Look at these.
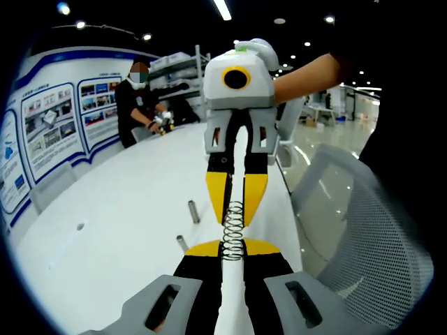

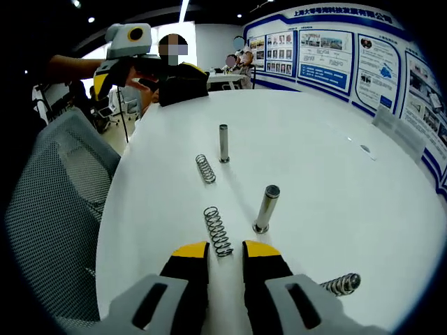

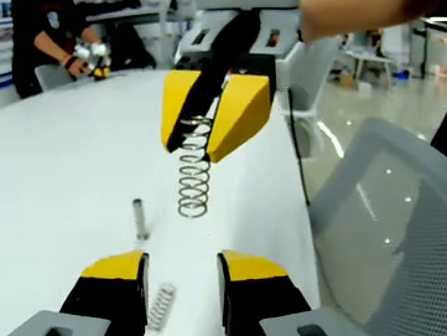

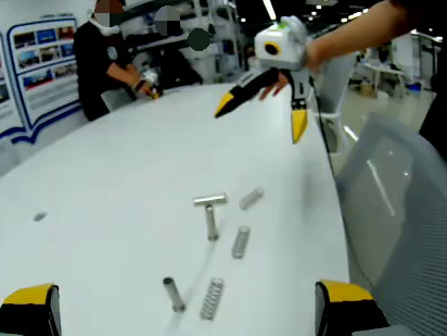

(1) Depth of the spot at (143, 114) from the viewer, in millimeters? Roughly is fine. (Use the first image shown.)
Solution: 1230
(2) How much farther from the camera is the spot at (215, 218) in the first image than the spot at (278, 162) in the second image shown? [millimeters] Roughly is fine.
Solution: 98
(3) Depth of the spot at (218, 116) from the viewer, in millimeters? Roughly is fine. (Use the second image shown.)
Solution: 385
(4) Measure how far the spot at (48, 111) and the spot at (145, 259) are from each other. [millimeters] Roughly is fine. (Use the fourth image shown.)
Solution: 2367
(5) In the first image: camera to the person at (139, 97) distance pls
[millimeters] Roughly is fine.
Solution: 1161
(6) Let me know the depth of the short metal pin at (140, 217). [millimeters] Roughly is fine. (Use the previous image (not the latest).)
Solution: 296
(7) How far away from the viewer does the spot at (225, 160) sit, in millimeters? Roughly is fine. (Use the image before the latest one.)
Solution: 513
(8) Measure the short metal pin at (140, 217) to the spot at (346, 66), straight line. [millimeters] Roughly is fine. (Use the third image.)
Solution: 5636
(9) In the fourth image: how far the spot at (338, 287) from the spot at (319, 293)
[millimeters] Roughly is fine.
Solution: 10
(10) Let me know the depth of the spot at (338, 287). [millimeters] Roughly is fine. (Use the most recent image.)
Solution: 92
